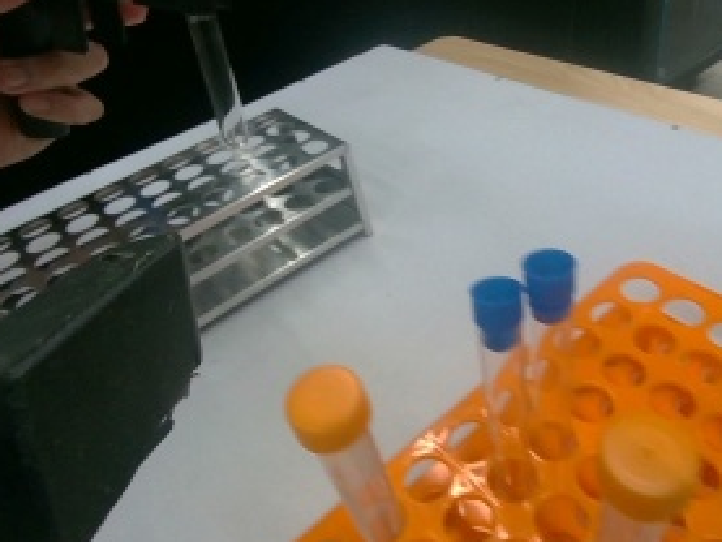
With pixel x increasing to the right, is the image centre's x minus the orange-capped tube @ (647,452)'s x-coordinate negative or positive?
negative
Which half of the photo could you skip when looking for the orange-capped tube, right or left?
left
Which way should the blue cap @ (493,293) be pushed to move it toward the middle of the photo, right or left?
left
